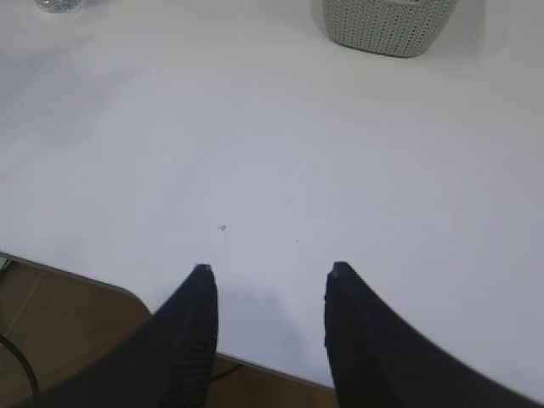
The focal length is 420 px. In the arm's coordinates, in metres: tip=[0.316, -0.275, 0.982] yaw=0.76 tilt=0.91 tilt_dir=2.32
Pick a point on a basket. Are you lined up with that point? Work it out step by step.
Basket: at (388, 27)
Going straight down, the gripper lands at: (261, 354)
Offset right in the picture ≈ 0.135 m
Offset up in the picture ≈ 0.325 m
Picture right, in the arm's axes = (cos(yaw), sin(yaw)) = (cos(0.76), sin(0.76)) = (0.725, 0.689)
Picture up, in the arm's axes = (-sin(yaw), cos(yaw)) = (-0.689, 0.725)
Move = offset right × picture right + offset up × picture up = 0.135 × (0.725, 0.689) + 0.325 × (-0.689, 0.725) = (-0.126, 0.329) m
Target = tip + move = (0.316, -0.275) + (-0.126, 0.329) = (0.190, 0.054) m
Length of the move = √((-0.126)² + 0.329²) = 0.352 m
Lined up (within 0.02 m)? 0.352 ≥ 0.02, so no
